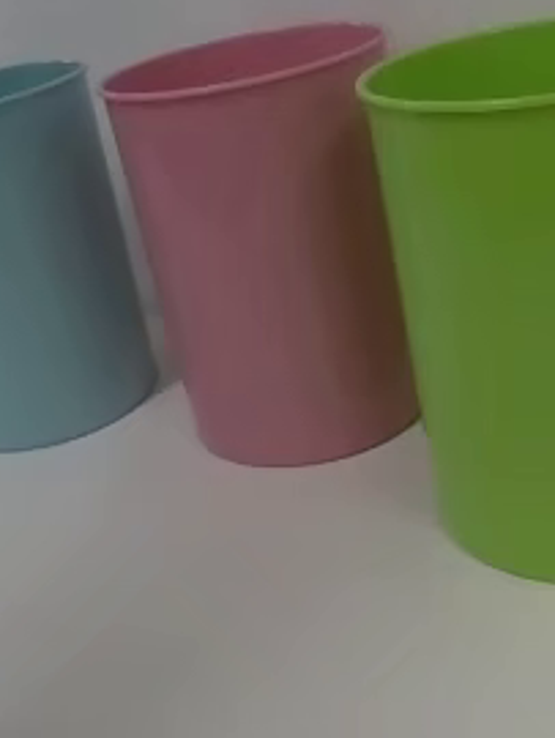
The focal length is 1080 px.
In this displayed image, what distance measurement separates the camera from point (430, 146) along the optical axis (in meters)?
0.40

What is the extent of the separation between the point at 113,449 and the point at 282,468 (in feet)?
0.40

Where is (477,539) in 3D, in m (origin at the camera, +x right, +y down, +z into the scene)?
(0.092, 0.078, 0.496)

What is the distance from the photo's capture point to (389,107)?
404 millimetres

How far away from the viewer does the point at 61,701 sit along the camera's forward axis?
1.558 ft

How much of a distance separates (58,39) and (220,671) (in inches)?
19.05

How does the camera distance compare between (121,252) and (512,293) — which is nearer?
(512,293)

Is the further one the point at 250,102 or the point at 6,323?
the point at 6,323

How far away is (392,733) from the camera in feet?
1.40

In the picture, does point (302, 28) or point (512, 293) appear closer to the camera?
point (512, 293)

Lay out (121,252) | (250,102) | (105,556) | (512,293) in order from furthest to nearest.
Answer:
(121,252) > (105,556) > (250,102) > (512,293)

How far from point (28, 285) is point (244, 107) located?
0.21 meters

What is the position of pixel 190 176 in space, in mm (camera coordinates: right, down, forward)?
(-42, -93, 521)

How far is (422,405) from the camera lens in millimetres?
495

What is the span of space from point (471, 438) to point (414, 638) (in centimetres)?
9.1

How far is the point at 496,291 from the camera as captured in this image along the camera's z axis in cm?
41.0

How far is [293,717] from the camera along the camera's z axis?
0.44 meters

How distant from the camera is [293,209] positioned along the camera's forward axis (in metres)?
0.52

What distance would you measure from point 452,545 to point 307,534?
0.08 m

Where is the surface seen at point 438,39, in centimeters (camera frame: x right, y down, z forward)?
(8.1, -16.5, 53.5)

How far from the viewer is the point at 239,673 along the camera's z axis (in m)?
0.47

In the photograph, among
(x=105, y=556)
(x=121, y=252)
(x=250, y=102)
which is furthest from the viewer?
(x=121, y=252)

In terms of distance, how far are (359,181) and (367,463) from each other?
0.537 feet
